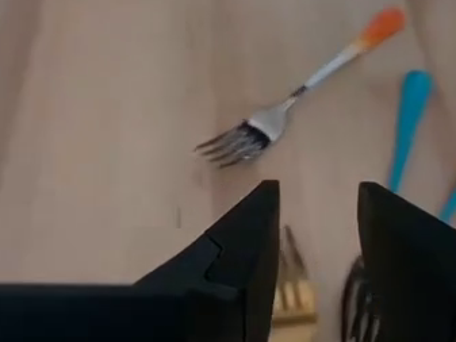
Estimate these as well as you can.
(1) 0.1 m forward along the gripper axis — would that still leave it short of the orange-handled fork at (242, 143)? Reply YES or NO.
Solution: YES.
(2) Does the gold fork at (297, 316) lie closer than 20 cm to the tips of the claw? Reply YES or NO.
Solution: YES.
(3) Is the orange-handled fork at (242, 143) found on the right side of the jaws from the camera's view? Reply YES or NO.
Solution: NO.
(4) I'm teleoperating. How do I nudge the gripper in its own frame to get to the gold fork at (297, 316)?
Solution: Left: 0.005 m, down: 0.084 m, forward: 0.052 m.
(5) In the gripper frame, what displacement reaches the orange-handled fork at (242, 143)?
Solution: Left: 0.034 m, down: 0.035 m, forward: 0.130 m.
